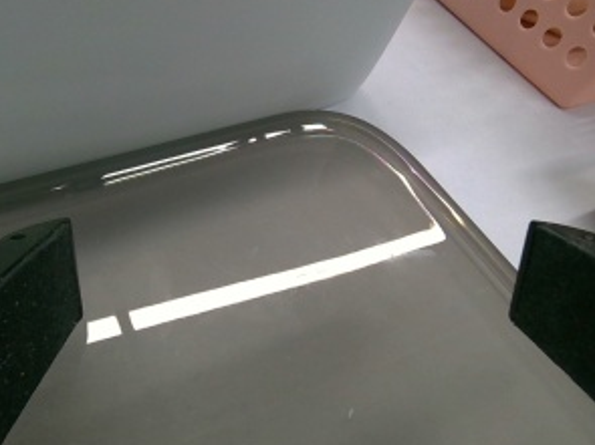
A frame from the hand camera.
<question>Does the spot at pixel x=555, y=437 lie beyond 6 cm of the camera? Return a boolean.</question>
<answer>true</answer>
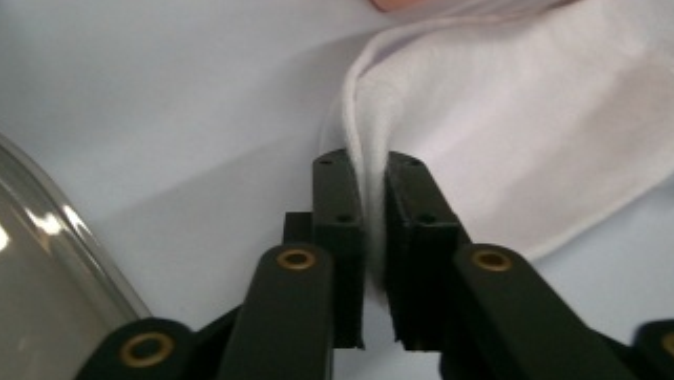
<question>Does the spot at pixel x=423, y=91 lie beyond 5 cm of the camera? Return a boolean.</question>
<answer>true</answer>
